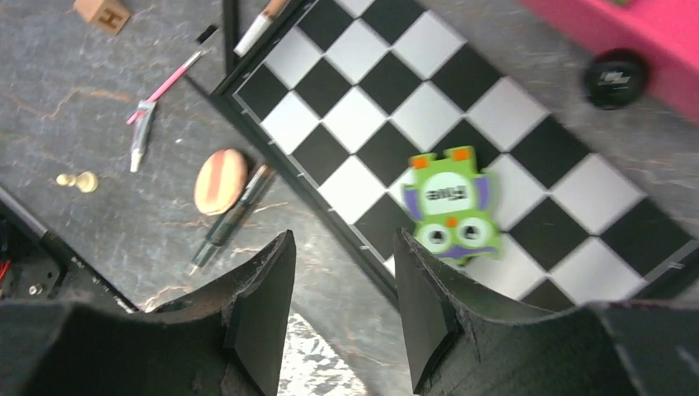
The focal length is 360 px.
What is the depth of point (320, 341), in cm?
29.2
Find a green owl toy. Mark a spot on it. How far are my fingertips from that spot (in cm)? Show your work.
Where the fingertips would meet: pixel (343, 239), depth ~ 15.0 cm
Green owl toy: pixel (450, 197), depth ~ 21.5 cm
Forward = object depth - fingertip depth = 21.5 - 15.0 = 6.5 cm
Right of the fingertips ~ 6.4 cm
Down from the fingertips ~ -1.8 cm
Distance = sqrt(forward**2 + right**2 + down**2) = sqrt(6.5**2 + 6.4**2 + (-1.8)**2) = 9.3 cm
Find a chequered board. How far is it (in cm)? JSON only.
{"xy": [372, 90], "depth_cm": 25.2}
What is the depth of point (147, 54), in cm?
36.0
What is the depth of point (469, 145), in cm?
23.1
